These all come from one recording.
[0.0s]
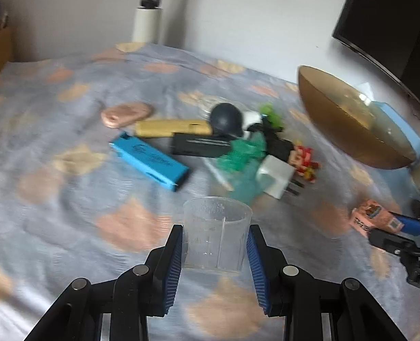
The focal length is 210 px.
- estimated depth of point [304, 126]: 31 centimeters
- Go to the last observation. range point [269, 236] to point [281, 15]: 44 centimeters
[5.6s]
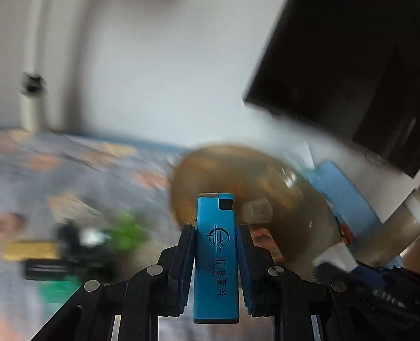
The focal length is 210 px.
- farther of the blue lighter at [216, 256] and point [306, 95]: Point [306, 95]
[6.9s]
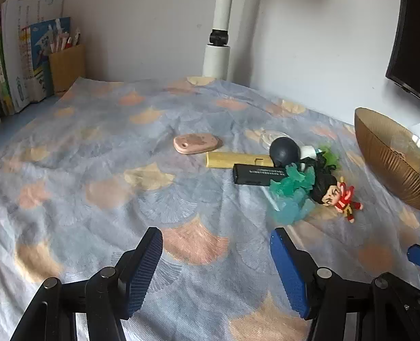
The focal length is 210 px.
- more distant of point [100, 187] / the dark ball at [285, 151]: The dark ball at [285, 151]
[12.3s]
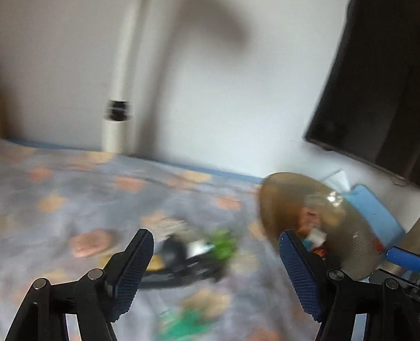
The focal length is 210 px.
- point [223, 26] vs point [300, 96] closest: Point [223, 26]
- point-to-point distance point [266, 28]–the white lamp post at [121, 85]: 29 centimeters
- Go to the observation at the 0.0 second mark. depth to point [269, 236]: 16 centimeters
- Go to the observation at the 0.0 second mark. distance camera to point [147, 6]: 26 centimeters
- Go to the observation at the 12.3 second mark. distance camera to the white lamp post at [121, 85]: 30 centimeters
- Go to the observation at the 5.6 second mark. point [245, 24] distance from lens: 30 centimeters
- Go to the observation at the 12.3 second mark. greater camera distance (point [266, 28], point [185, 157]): Point [185, 157]
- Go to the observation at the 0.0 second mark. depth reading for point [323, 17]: 34 centimeters
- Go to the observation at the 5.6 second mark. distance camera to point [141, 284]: 6 centimeters
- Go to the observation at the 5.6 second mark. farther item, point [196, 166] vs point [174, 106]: Point [174, 106]
